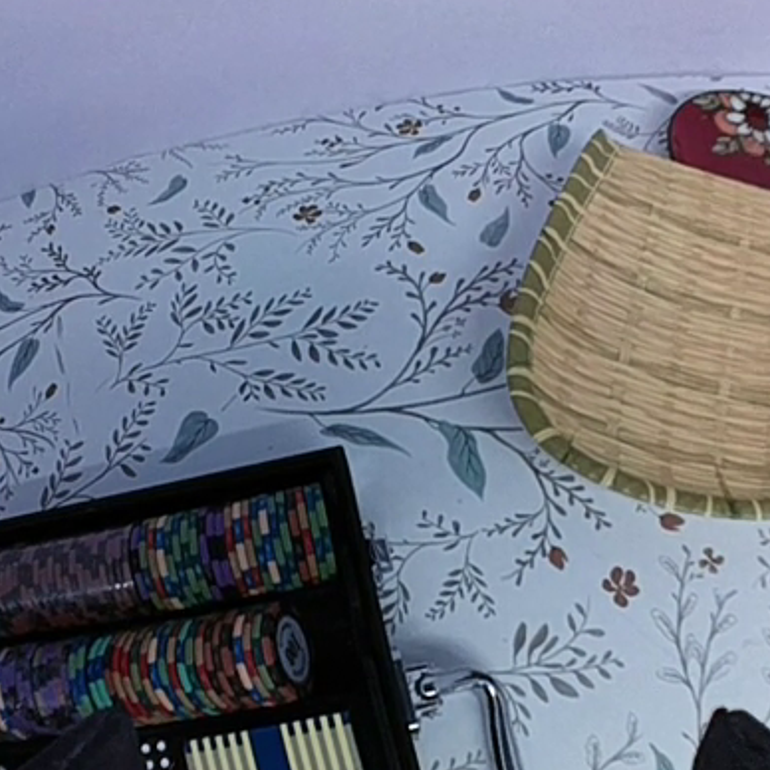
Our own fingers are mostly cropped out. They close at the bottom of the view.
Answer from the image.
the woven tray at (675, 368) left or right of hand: right
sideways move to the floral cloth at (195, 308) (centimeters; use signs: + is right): -11.8
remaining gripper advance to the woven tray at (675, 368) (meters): 0.234
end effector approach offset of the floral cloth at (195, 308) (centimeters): 26.9
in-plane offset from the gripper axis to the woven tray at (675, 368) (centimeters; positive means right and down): (12.7, 2.9)
